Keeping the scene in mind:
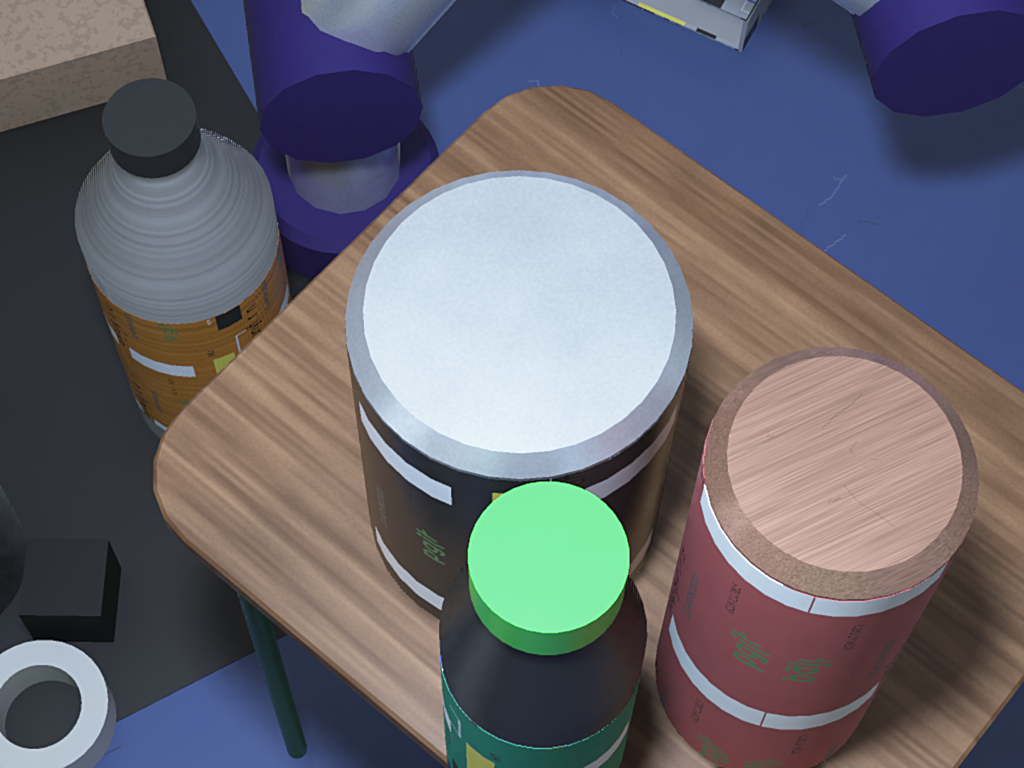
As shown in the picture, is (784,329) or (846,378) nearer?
(846,378)

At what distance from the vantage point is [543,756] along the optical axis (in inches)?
16.72

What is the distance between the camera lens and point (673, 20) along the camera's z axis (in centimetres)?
90.7

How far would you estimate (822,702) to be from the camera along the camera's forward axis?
0.44 meters

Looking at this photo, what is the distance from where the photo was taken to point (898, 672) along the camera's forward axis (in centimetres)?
51.1

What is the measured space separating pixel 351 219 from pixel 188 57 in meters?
0.13

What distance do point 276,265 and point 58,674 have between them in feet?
0.58

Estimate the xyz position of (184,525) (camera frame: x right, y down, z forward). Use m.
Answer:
(-0.084, 0.036, 0.526)

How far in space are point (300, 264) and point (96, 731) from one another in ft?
0.68

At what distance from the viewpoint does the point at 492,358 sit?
1.393 ft

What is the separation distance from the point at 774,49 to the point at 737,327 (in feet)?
1.24

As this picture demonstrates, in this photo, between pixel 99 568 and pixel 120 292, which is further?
pixel 99 568

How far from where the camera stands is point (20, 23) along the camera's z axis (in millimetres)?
857

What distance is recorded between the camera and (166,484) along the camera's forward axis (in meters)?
0.53

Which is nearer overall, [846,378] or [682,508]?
[846,378]

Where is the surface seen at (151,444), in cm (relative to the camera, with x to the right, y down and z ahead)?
(-14.4, 2.4, 81.4)

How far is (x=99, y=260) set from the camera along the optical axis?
69.3cm
